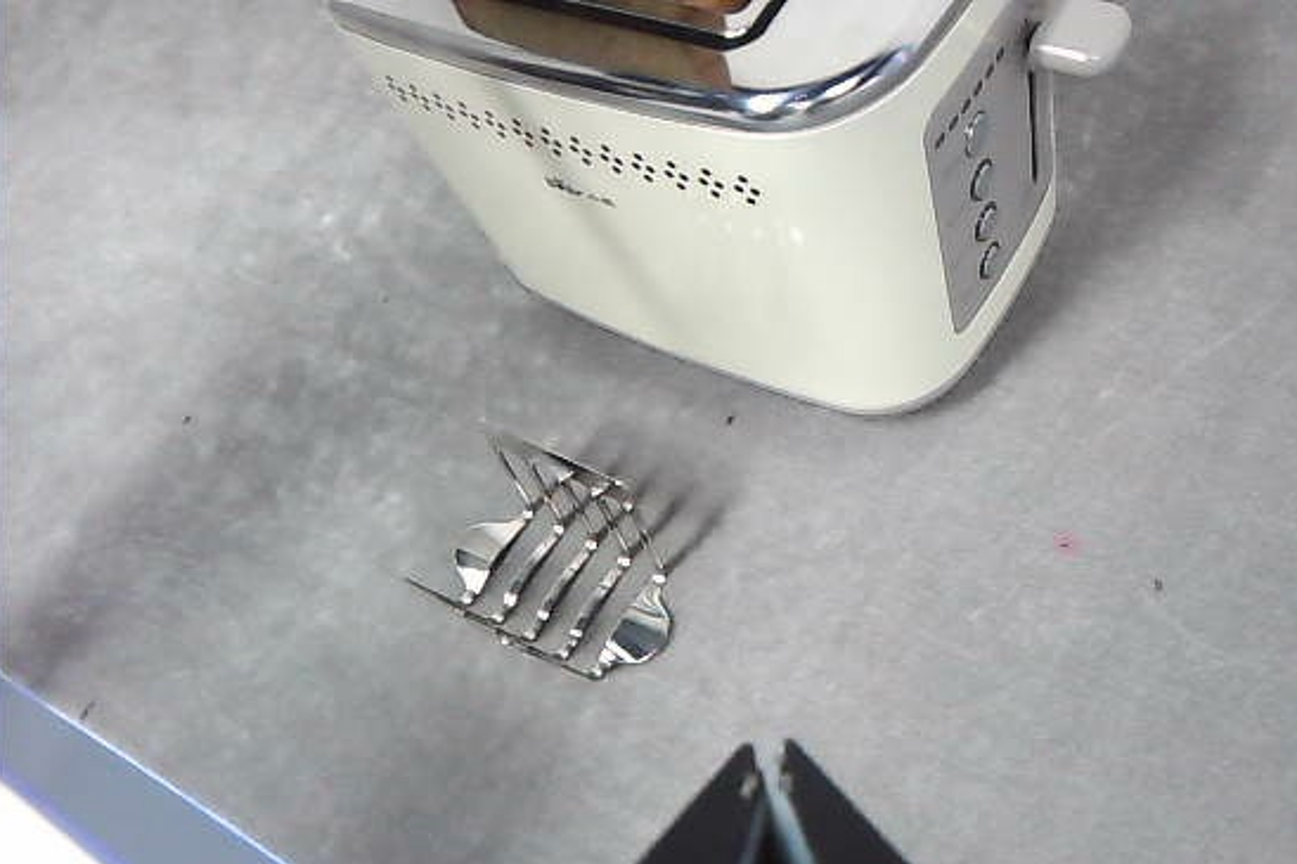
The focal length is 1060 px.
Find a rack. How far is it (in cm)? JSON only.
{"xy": [559, 581], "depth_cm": 46.2}
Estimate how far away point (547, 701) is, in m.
0.442
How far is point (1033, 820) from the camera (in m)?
0.375
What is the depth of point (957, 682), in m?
0.402
